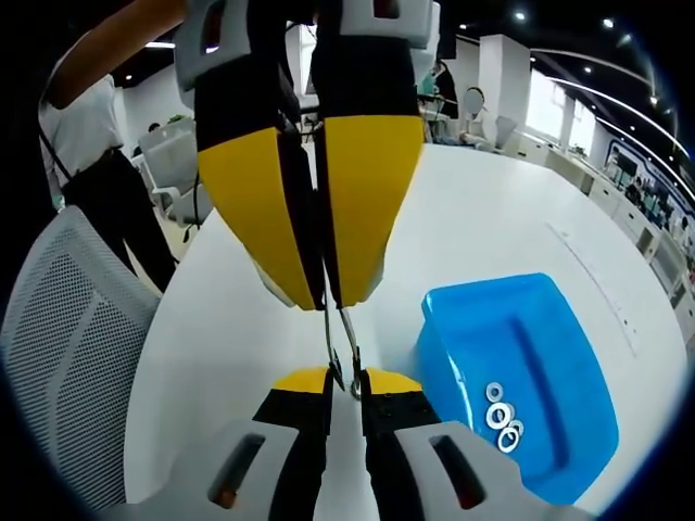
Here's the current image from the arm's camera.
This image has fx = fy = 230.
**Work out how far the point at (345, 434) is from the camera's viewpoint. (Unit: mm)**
That's 112 mm.

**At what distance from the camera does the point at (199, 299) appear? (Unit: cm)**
About 19 cm.

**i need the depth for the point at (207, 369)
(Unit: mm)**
138 mm or so.

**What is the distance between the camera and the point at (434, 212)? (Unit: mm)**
Maybe 298 mm.

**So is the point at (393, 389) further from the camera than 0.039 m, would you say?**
Yes.

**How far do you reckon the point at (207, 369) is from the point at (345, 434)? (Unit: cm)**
My estimate is 11 cm.

